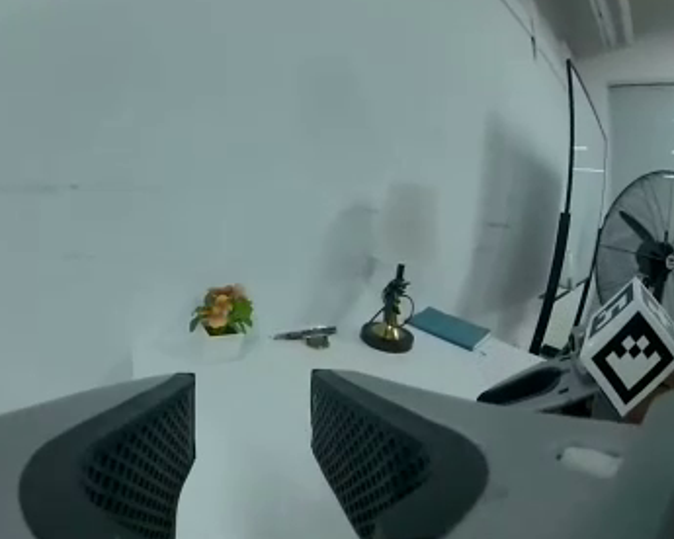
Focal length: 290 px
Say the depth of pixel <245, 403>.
44 cm.

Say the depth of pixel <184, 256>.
50 cm.

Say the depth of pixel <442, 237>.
101 cm.

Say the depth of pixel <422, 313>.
95 cm.

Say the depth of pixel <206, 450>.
33 cm.

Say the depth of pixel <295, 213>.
63 cm.

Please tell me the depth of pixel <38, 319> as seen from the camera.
35 cm.

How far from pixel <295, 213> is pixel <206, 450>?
47 cm.

